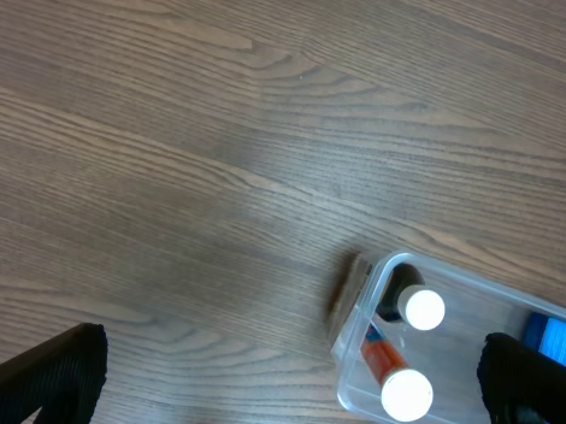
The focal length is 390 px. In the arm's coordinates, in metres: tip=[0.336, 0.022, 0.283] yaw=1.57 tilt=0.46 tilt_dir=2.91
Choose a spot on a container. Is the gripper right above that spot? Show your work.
Container: at (489, 308)
Spot straight below the gripper: (256, 241)
Error right in the picture ≈ 0.244 m
Error up in the picture ≈ -0.071 m
Picture right, in the arm's axes = (cos(yaw), sin(yaw)) = (cos(1.57), sin(1.57)) = (0.001, 1.000)
Picture up, in the arm's axes = (-sin(yaw), cos(yaw)) = (-1.000, 0.001)
Move = error right * picture right + error up * picture up = 0.244 * (0.001, 1.000) + (-0.071) * (-1.000, 0.001) = (0.071, 0.244) m
Goal = tip + move = (0.336, 0.022) + (0.071, 0.244) = (0.407, 0.266) m
Distance to move = sqrt(0.071^2 + 0.244^2) = 0.254 m
Lined up (within 0.02 m)? 0.254 >= 0.02, so no
